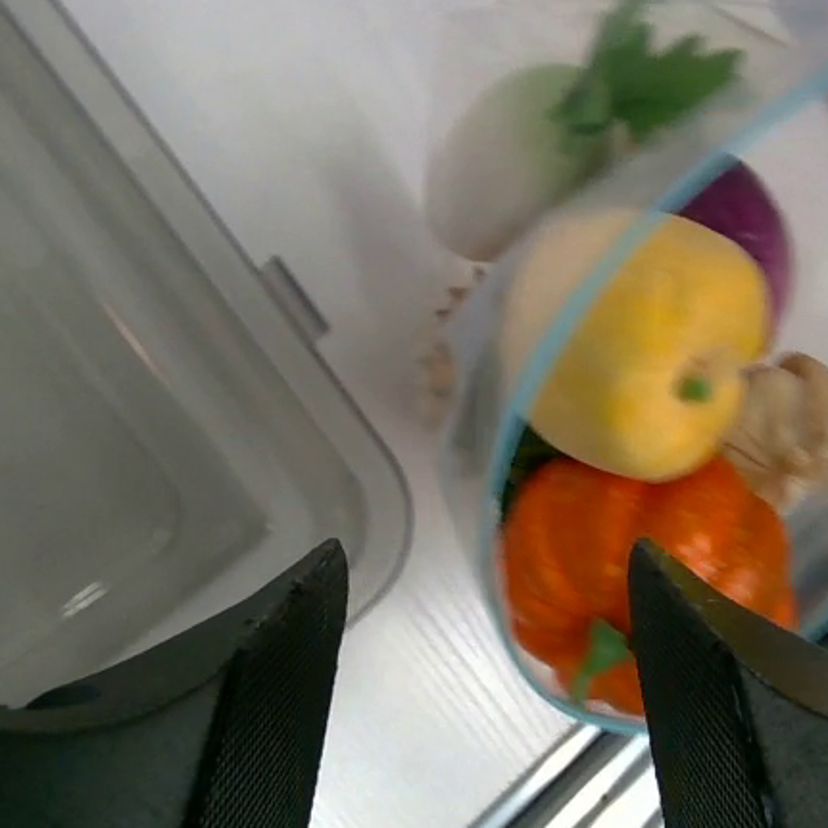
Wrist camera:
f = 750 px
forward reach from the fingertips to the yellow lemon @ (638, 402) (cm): 2.5
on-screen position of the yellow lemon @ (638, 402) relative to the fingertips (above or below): above
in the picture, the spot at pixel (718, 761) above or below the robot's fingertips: below
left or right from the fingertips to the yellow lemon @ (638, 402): right
